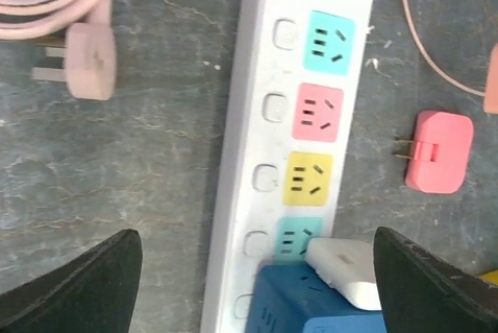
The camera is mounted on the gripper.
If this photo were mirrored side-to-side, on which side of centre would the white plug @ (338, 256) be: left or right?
left
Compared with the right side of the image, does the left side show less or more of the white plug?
less
